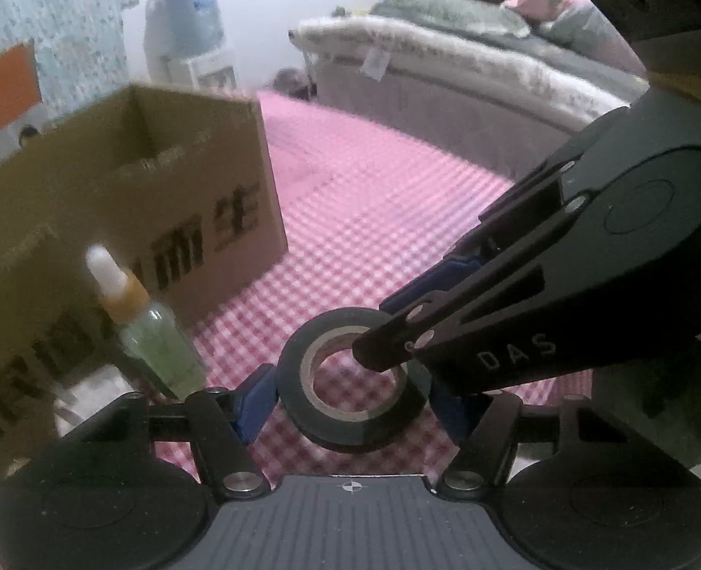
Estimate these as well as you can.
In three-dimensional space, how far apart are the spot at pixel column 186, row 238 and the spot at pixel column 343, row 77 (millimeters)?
Just about 642 millimeters.

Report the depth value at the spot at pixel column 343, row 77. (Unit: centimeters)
68.0 centimeters, roughly.

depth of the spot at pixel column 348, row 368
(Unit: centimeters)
It's roughly 19.4 centimeters from the lens.

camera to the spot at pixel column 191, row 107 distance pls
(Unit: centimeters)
Roughly 21.6 centimeters.

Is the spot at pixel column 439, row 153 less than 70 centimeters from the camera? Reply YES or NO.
YES

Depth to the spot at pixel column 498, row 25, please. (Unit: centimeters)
Close to 72.3 centimeters.

